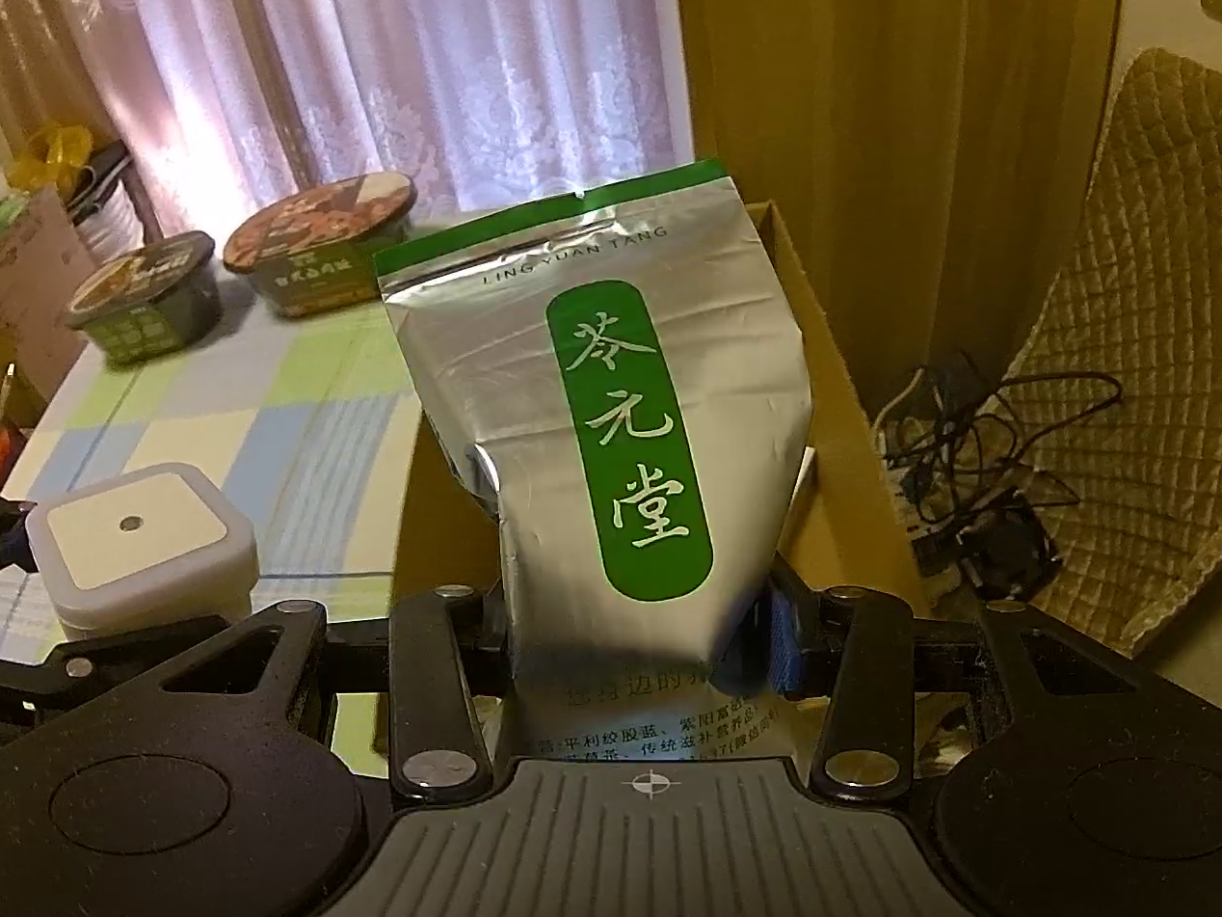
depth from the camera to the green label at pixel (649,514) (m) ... 0.107
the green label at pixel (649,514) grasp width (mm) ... 17
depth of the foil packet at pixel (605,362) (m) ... 0.116
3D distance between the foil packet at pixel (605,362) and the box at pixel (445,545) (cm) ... 26.6
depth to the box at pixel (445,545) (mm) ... 350
